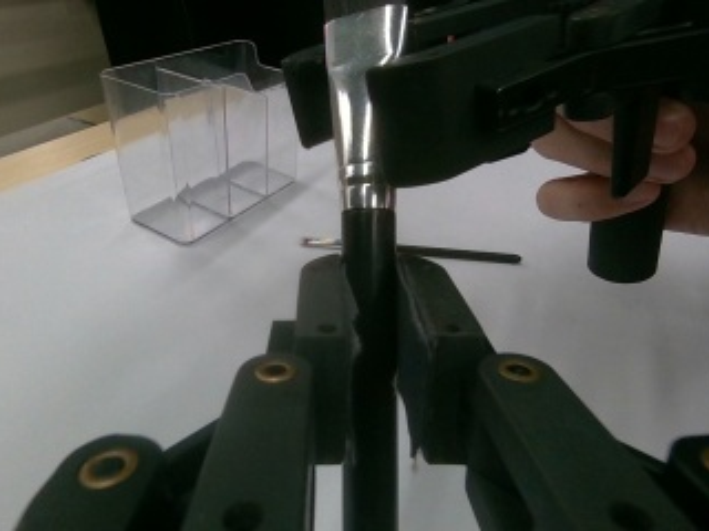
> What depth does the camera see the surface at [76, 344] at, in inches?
Somewhere near 9.2 in.
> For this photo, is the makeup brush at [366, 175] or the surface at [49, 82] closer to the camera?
It's the makeup brush at [366, 175].
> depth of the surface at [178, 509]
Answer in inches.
Around 2.4 in.
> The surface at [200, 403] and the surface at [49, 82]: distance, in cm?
About 153.5 cm apart.
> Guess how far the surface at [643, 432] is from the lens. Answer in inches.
9.1 in.
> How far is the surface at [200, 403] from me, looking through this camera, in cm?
It's about 21.4 cm away.
